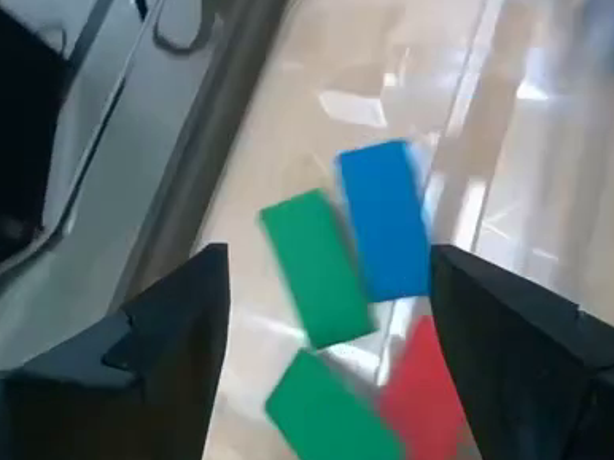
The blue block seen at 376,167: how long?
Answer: Roughly 6.4 centimetres
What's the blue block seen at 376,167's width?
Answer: Roughly 2.9 centimetres
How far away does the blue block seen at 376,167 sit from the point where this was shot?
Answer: Roughly 21.5 centimetres
